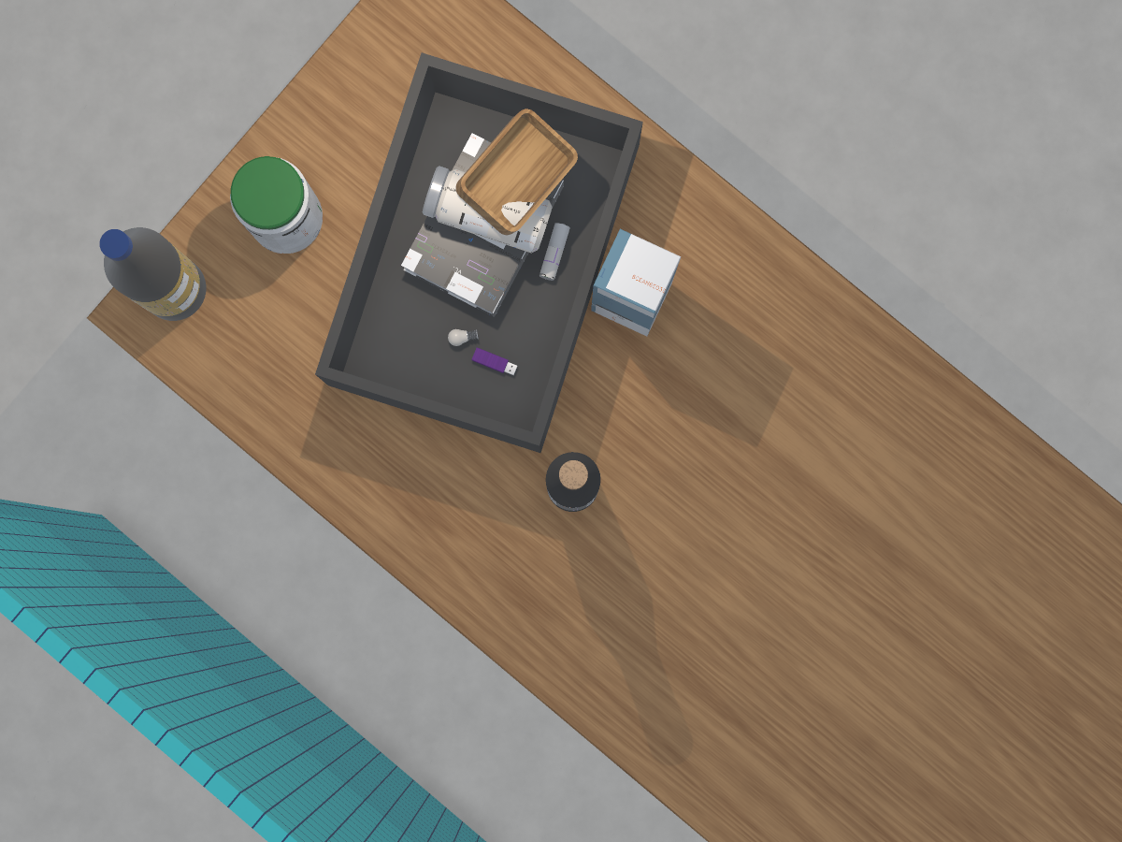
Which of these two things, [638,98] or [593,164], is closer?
[593,164]

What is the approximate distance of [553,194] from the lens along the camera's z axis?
7.371 ft

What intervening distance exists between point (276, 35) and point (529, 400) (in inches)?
46.01

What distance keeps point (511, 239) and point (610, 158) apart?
0.583ft

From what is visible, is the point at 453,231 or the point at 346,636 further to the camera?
the point at 346,636

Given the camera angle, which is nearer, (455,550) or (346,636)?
(455,550)

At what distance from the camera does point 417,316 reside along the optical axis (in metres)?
2.270

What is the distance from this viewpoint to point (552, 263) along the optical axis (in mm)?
2257

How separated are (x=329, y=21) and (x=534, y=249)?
1.122 metres

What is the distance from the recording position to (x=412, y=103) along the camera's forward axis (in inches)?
85.54

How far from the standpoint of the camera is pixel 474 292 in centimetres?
223.7

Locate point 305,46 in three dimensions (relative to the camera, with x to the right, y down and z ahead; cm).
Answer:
(-41.6, -60.9, 316.5)

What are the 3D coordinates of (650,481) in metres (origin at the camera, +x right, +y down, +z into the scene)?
(0.104, 0.070, 2.256)

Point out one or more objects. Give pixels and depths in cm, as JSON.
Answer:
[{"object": "bottle", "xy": [572, 481], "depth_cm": 202.5}, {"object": "USB stick", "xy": [494, 361], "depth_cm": 225.7}]

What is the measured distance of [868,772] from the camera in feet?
7.308

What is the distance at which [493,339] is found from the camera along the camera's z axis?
7.440 ft

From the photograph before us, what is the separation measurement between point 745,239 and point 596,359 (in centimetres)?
22.5

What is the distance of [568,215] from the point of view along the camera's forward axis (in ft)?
7.480
